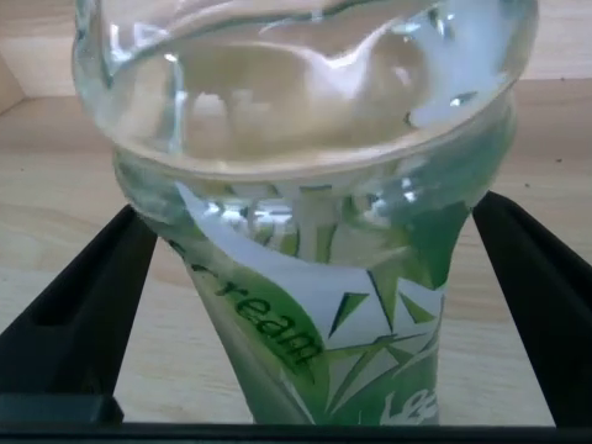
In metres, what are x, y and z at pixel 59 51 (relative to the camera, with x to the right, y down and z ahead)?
(-0.295, -0.213, 0.498)

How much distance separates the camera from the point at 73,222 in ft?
1.053

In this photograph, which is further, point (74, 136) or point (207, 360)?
point (74, 136)

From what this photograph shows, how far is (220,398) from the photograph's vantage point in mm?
194

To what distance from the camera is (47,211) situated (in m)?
0.340

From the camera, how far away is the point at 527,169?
0.949 ft

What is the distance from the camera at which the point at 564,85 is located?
0.363 m

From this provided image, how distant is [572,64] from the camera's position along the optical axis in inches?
14.23

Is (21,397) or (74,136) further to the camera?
(74,136)

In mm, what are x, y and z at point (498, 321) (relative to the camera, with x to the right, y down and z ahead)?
(102, 50, 205)

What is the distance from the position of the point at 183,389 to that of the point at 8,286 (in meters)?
0.167

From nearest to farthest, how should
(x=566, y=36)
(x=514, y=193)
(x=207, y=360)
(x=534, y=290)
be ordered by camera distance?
1. (x=534, y=290)
2. (x=207, y=360)
3. (x=514, y=193)
4. (x=566, y=36)

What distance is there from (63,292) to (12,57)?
0.600m

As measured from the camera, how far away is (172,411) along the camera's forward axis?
0.193 meters

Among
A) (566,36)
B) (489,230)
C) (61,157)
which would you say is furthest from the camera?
(61,157)

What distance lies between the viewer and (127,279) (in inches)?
3.74

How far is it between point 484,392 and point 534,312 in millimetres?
107

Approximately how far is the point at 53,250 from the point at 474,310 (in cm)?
28.8

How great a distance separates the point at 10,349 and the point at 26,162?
1.401 feet

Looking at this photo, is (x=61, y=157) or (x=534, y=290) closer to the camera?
(x=534, y=290)

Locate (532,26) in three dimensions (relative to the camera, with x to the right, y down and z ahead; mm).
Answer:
(202, -168, 348)

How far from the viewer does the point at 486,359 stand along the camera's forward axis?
191mm

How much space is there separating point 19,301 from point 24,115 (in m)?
0.358
